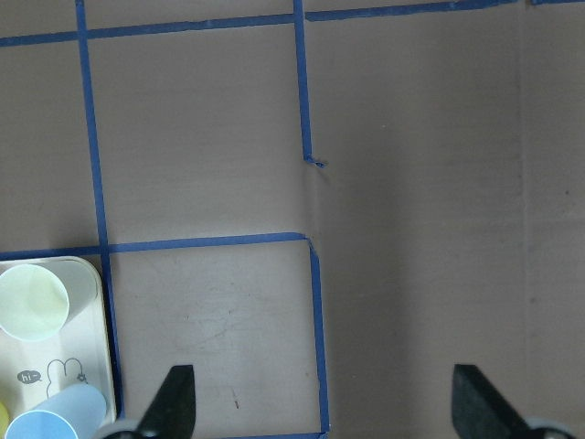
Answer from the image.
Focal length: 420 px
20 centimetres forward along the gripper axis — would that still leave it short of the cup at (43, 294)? Yes
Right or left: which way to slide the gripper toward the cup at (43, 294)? Left
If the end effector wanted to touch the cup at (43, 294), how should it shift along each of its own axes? 30.5 centimetres to the left / 6.4 centimetres down / 32.0 centimetres forward
